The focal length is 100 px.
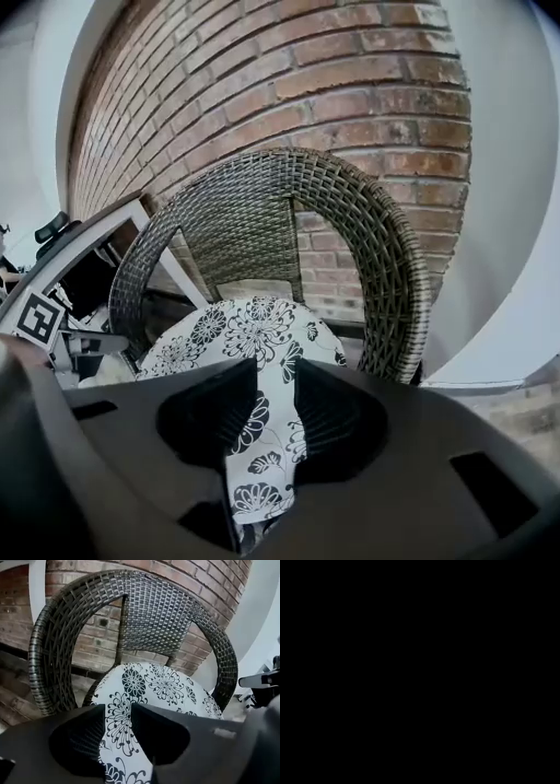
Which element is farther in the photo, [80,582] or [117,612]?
[117,612]

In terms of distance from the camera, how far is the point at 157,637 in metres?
0.343

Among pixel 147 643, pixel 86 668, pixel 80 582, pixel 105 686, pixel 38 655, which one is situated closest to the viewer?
pixel 38 655

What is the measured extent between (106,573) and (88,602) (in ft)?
0.321

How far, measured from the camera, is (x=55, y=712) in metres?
0.101

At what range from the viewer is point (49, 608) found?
0.227 feet

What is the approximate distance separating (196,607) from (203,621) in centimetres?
6.1

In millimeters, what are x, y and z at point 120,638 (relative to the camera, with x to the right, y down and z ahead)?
(-60, -102, 280)

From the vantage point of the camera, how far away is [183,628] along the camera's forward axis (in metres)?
0.340

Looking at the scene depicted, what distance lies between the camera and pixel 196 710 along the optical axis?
29.7 cm

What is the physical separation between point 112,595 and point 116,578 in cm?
5.0

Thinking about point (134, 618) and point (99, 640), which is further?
point (99, 640)

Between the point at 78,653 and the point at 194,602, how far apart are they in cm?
63.5

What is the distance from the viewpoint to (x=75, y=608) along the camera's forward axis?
0.375 feet

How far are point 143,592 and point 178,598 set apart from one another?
140mm

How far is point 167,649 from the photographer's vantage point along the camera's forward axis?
381 mm

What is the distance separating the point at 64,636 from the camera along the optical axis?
0.108 m

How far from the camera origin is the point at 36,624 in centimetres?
6.2

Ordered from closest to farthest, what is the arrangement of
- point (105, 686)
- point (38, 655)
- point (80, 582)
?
1. point (38, 655)
2. point (80, 582)
3. point (105, 686)

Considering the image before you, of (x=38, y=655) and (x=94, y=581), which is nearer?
(x=38, y=655)

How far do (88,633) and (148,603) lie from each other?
1.090 feet

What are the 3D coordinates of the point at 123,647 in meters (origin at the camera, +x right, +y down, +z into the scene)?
(-0.053, -0.080, 0.301)

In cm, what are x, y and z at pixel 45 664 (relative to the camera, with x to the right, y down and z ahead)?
(-11.1, -0.5, 8.1)
